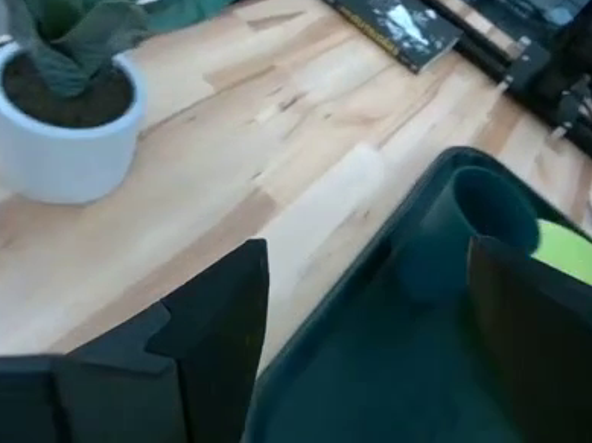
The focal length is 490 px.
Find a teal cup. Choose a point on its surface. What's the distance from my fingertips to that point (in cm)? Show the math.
Where the fingertips would meet: at (368, 260), depth ~ 11.0 cm
Teal cup: at (481, 207), depth ~ 41.0 cm
Forward = object depth - fingertip depth = 41.0 - 11.0 = 30.0 cm
Right of the fingertips ~ 12.2 cm
Down from the fingertips ~ 0.9 cm
Distance = sqrt(forward**2 + right**2 + down**2) = sqrt(30.0**2 + 12.2**2 + 0.9**2) = 32.4 cm
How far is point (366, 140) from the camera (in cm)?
53.3
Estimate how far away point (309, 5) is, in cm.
66.5
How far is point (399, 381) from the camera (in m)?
0.364
